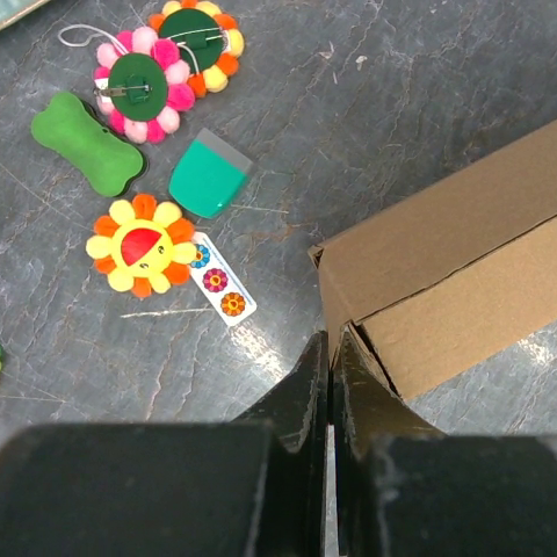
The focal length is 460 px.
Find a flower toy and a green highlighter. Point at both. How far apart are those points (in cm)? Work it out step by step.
Flower toy: pixel (143, 250), depth ≈ 30.6 cm
Green highlighter: pixel (210, 173), depth ≈ 30.5 cm
Difference across the image ≈ 6.9 cm
Depth difference = 30.6 - 30.5 = 0.1 cm
Total distance = √(difference across the image² + depth difference²) = √(6.9² + 0.1²) = 6.9 cm
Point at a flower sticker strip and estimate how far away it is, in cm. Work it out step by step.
Position in the image: (216, 279)
Opposite edges: (197, 253), (244, 318)
Span in pixels = √((244 - 197)² + (318 - 253)²) = 80 px
Actual span ≈ 5.8 cm
Distance = focal length · actual span / span in pixels = 460 · 5.8 / 80 = 33.4 cm
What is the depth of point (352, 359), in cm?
11.3
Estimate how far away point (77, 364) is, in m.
0.329
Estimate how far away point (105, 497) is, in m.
0.031
